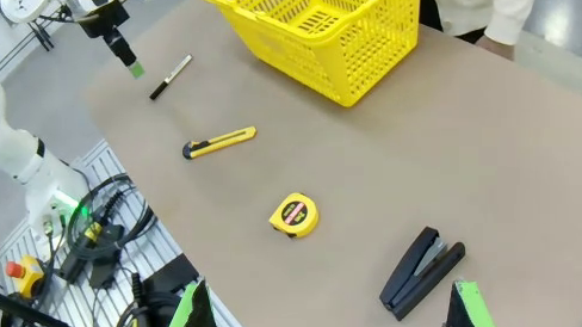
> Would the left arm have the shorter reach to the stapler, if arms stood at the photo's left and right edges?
No
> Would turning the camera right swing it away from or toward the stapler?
Toward
